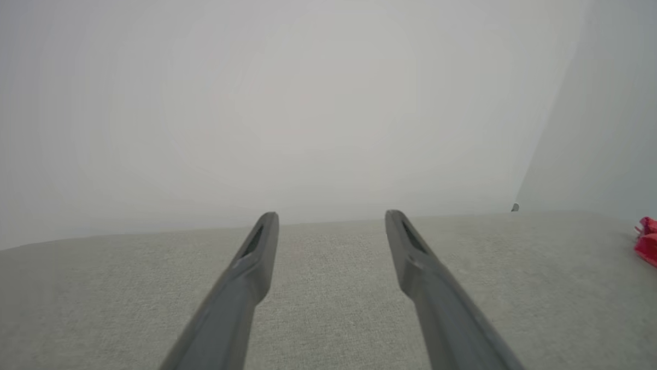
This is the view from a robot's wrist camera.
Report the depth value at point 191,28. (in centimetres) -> 35.0
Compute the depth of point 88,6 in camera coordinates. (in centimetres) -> 31.1
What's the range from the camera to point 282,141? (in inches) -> 18.4
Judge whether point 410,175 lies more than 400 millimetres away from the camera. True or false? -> True
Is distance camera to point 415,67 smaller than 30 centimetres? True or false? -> False
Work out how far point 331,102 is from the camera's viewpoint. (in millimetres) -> 451
